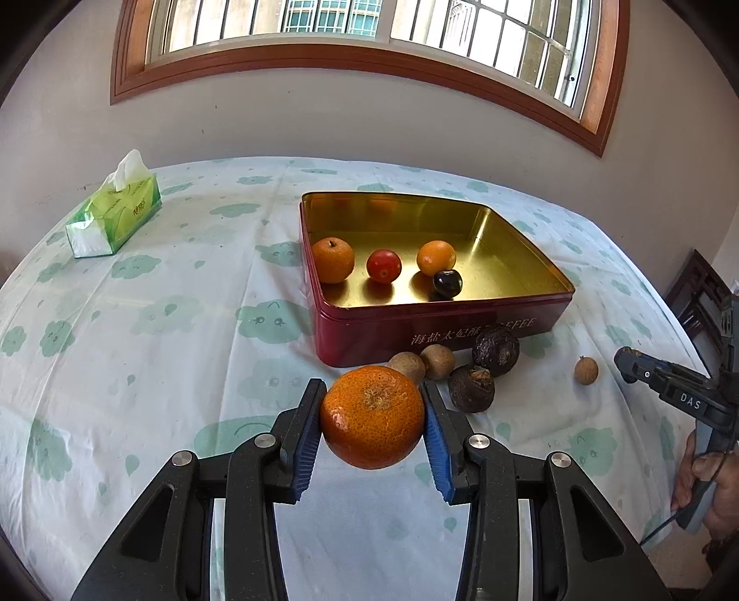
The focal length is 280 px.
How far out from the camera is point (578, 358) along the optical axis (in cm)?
22.4

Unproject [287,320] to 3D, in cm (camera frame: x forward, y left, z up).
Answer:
(20.7, 6.3, -0.6)

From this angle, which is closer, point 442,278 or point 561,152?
point 442,278

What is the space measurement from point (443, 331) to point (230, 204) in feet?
1.085

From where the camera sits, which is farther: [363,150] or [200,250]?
[363,150]

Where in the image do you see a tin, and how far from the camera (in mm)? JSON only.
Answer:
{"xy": [438, 323], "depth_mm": 180}

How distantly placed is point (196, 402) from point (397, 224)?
0.913ft

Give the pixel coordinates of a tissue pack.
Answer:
(112, 215)

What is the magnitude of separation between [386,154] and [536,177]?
18.92 inches

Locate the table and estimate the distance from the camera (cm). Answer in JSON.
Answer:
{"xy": [138, 347], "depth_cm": 16.2}

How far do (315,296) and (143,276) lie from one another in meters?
0.204

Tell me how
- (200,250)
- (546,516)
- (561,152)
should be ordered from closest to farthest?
(546,516), (200,250), (561,152)

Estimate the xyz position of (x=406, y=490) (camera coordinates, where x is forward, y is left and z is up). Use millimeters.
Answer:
(132, -20, -96)

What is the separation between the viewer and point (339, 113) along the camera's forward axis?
1.839ft

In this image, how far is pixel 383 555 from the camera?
104mm

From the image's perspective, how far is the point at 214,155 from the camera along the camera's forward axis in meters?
0.578

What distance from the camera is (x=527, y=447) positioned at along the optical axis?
0.155 m

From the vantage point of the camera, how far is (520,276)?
0.297 m

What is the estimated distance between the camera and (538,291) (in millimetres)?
272

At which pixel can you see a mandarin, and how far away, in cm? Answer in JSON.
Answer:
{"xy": [373, 416], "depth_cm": 9.3}

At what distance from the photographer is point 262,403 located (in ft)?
0.515
